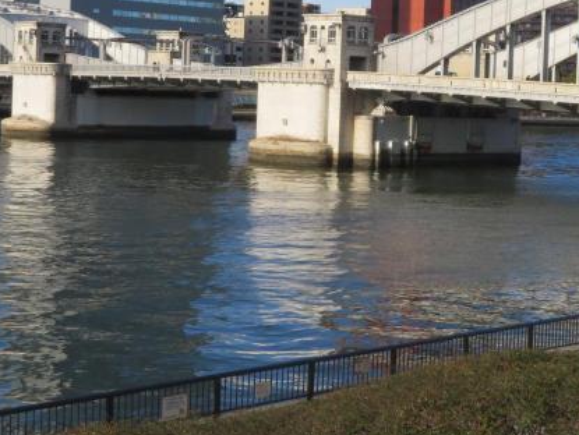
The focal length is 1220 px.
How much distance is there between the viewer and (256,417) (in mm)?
15527

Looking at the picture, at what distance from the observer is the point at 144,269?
44.8m

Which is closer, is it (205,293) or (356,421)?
(356,421)

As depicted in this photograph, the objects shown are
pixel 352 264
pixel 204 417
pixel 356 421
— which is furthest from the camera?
pixel 352 264

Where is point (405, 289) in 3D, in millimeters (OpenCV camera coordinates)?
(3936, 2419, 41693)

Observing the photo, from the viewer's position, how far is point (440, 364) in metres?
16.8

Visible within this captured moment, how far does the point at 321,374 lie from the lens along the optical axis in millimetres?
23442

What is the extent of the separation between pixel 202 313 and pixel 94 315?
3.20 meters

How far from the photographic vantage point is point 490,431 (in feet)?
49.1

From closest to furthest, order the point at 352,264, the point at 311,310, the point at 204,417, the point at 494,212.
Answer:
1. the point at 204,417
2. the point at 311,310
3. the point at 352,264
4. the point at 494,212

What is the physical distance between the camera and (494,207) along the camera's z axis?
71.2 m

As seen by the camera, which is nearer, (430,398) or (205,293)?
(430,398)

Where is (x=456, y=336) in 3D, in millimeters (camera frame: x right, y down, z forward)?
(3153, 2231, 23165)

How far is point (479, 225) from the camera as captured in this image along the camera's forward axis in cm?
6175

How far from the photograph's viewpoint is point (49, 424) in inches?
815

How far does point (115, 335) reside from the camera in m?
33.8

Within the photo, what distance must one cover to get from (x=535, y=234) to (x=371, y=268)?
1462cm

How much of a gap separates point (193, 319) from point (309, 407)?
805 inches

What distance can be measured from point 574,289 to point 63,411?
25318 millimetres

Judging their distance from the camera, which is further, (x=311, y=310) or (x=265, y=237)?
(x=265, y=237)

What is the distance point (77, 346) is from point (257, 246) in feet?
66.7

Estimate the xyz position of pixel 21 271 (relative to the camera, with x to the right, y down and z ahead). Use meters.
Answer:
(-9.42, 1.86, 43.62)

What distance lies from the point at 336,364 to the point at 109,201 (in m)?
45.9
